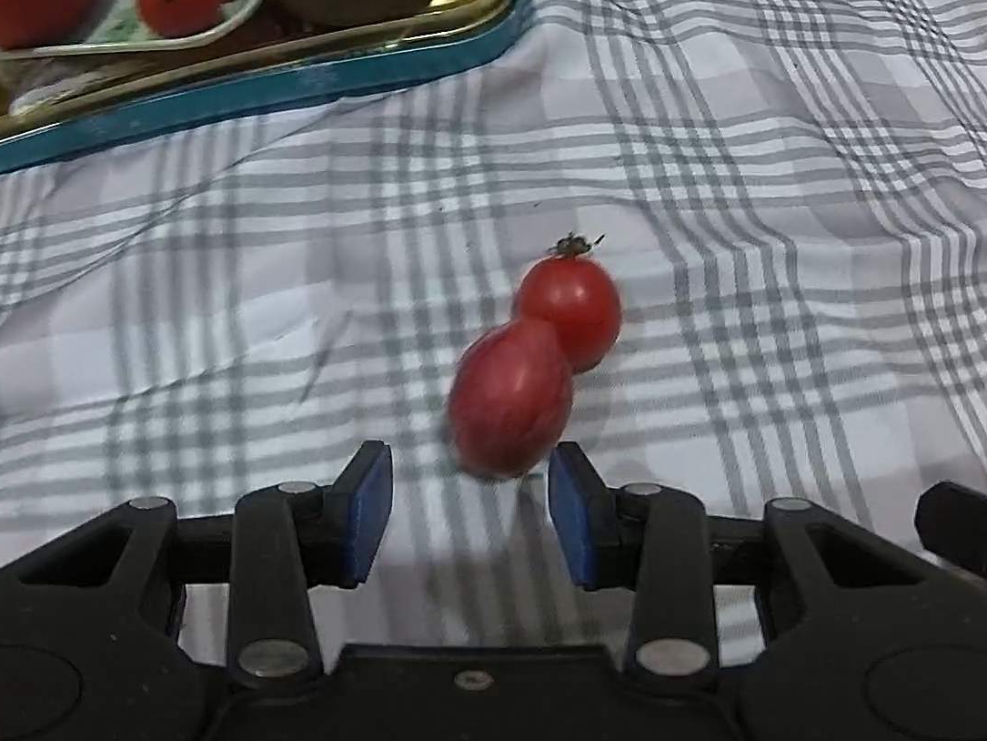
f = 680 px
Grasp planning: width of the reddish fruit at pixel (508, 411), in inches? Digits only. 1.4
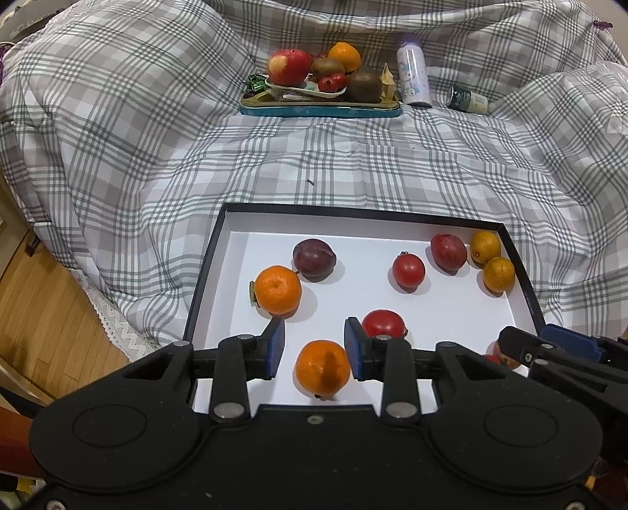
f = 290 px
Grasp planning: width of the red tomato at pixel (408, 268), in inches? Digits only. 1.4
